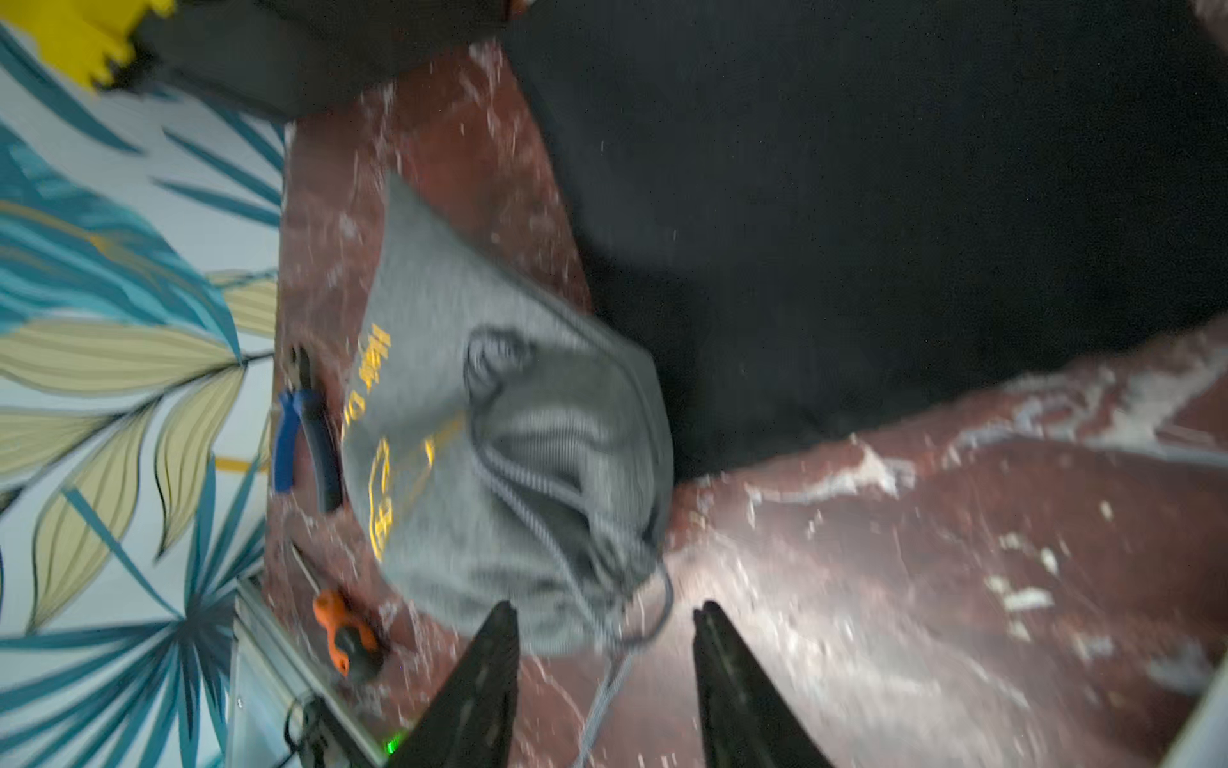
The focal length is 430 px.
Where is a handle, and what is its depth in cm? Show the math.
Location: (309, 406)
Edges: (305, 390), (334, 509)
Size in pixels = √((334 − 305)² + (509 − 390)²) = 122 px
Physical size ≈ 10.6 cm
Depth = focal length × physical size ÷ size in pixels = 430 × 10.6 ÷ 122 = 37.4 cm
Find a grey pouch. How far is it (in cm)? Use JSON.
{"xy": [509, 452], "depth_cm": 15.2}
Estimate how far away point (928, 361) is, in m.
0.15
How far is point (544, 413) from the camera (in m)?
0.15
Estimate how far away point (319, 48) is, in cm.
28.2
